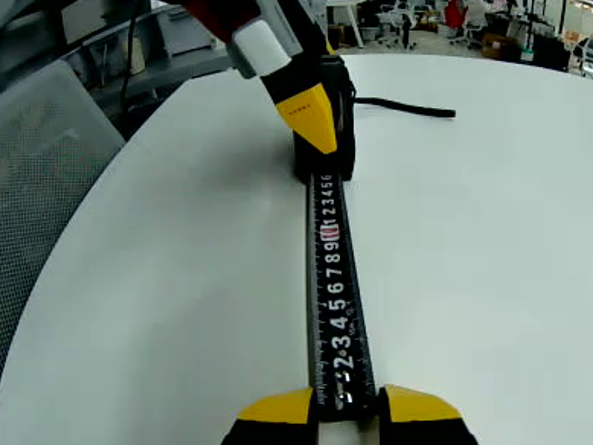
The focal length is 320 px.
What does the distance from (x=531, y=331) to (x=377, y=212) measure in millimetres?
124

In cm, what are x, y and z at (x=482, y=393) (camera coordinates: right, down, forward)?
(7.9, 7.6, 11.0)

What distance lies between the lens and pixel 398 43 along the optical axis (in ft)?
12.91

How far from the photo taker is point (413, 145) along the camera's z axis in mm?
275

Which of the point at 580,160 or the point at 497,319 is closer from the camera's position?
the point at 497,319

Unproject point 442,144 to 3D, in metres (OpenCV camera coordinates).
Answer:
(0.135, -0.076, 0.274)

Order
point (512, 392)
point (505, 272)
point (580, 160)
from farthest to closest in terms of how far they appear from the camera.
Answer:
1. point (580, 160)
2. point (505, 272)
3. point (512, 392)

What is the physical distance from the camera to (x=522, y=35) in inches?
124.37

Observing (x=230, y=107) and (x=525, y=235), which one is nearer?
(x=525, y=235)

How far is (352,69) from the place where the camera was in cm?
49.6

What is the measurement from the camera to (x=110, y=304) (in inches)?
7.13

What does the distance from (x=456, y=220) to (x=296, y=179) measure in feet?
0.41

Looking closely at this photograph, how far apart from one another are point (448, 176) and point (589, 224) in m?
0.12

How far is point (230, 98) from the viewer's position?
0.44 m

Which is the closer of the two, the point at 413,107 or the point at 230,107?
the point at 413,107

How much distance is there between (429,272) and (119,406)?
18.5cm

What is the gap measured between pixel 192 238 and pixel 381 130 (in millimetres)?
206

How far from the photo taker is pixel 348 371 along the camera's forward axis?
115 millimetres

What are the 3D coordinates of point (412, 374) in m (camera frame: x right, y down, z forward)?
(0.050, 0.068, 0.125)

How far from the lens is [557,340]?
0.384 feet

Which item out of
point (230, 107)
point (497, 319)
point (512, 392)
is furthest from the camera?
point (230, 107)

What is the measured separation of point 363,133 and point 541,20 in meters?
5.40

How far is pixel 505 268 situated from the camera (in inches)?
6.22
